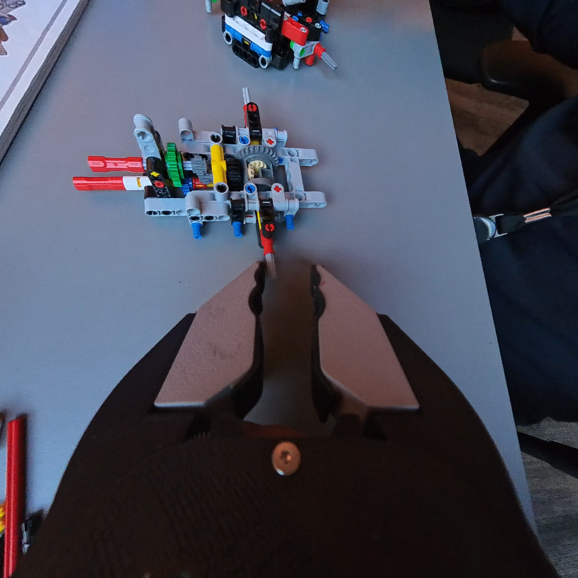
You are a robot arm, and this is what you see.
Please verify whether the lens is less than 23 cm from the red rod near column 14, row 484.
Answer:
yes
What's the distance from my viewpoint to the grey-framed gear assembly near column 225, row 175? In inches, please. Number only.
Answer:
5.4
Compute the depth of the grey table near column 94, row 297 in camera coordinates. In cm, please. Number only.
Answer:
13.0
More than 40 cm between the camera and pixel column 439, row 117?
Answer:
no
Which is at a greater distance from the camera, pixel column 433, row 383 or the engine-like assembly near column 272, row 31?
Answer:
engine-like assembly near column 272, row 31
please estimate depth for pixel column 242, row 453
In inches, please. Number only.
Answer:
2.0
